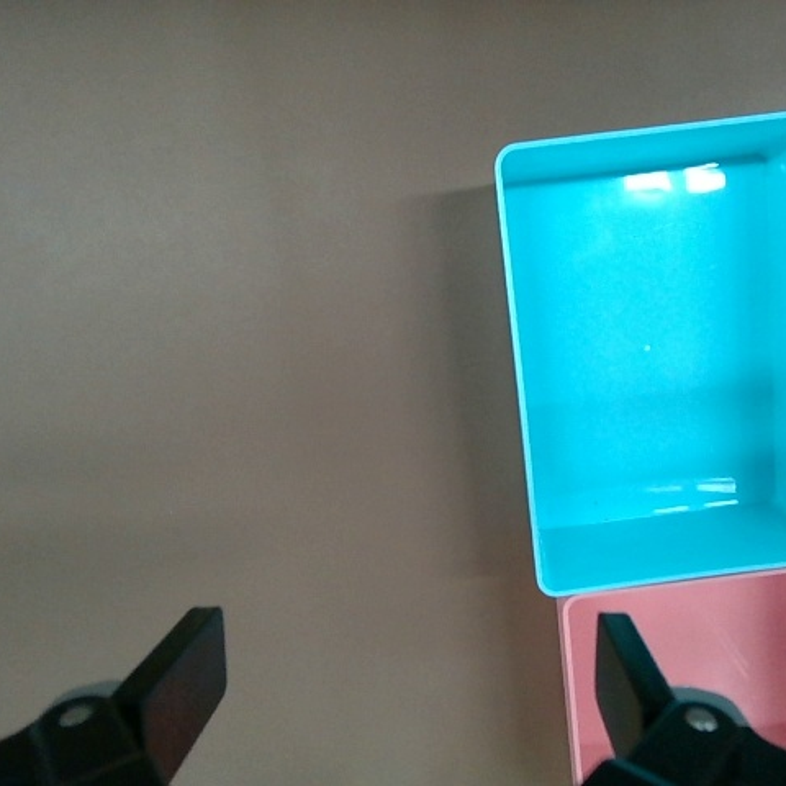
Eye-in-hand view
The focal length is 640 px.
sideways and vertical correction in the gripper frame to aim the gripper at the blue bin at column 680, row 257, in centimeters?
right by 19.9 cm and up by 13.1 cm
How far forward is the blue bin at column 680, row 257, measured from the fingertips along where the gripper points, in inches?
about 14.8 in
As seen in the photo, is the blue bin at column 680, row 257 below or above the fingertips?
above
